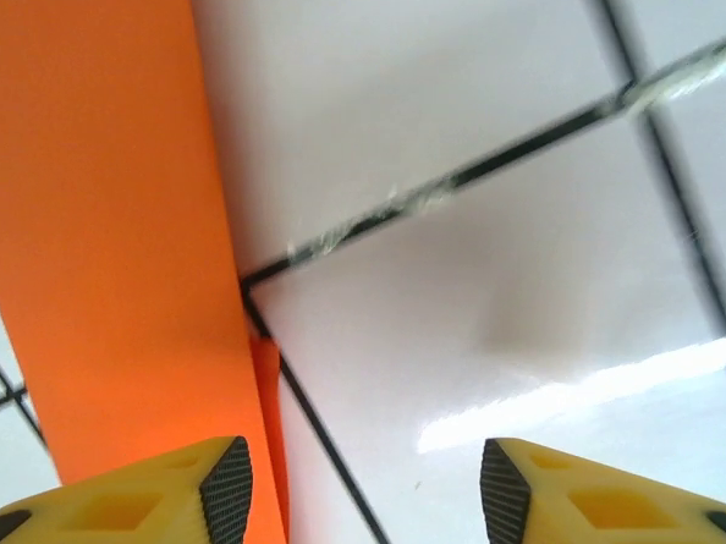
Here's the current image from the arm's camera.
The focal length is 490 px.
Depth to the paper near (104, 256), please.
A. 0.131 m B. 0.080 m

A

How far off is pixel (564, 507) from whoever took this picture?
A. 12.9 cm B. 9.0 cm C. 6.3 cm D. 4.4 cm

C

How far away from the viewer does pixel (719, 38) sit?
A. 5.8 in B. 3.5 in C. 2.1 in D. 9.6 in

B

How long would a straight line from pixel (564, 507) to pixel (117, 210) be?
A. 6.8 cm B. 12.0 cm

B

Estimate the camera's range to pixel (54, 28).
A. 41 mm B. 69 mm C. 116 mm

C

